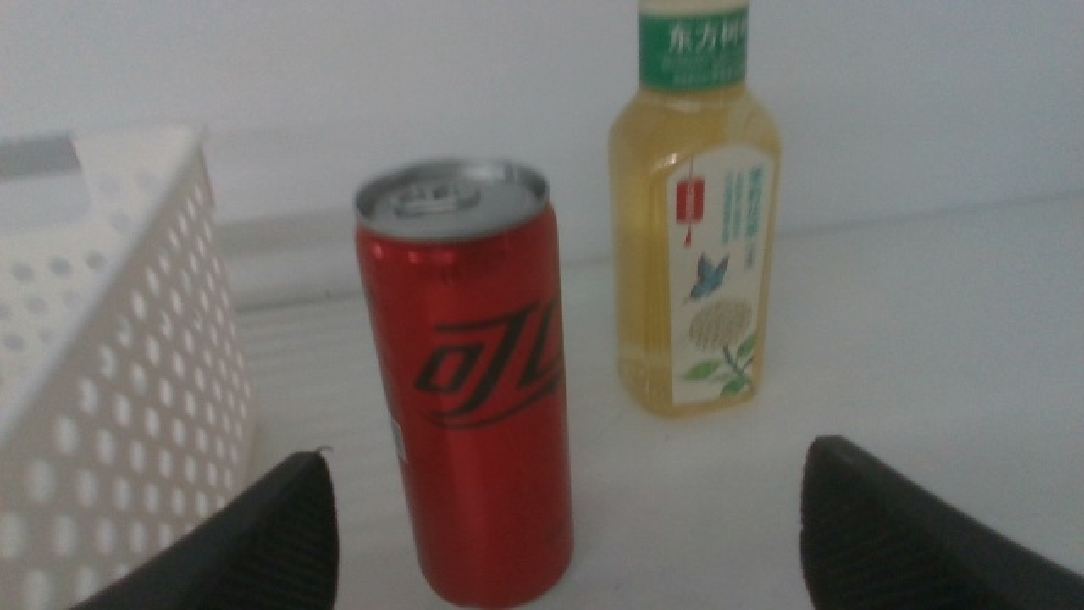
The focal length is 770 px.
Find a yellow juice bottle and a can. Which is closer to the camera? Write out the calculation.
Yellow juice bottle: at (700, 229), depth ≈ 30.4 cm
Can: at (468, 434), depth ≈ 22.2 cm
Compare the depths: 22.2 < 30.4
Closer: can
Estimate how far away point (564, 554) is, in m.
0.279
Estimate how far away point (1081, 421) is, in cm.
33.9
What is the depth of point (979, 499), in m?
0.299
